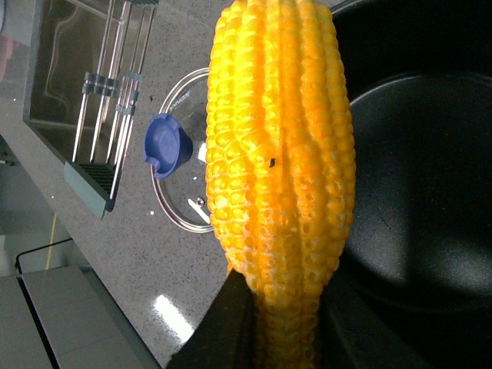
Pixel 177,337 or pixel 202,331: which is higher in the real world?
pixel 202,331

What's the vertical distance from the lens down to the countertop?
21.3 cm

